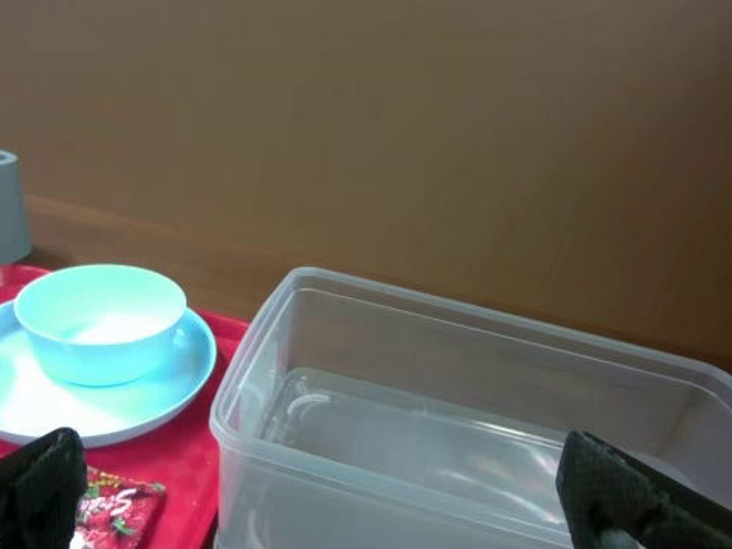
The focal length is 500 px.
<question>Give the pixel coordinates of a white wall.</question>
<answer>Can't see any white wall.</answer>
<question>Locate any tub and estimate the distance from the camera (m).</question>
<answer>(479,427), 0.375 metres</answer>
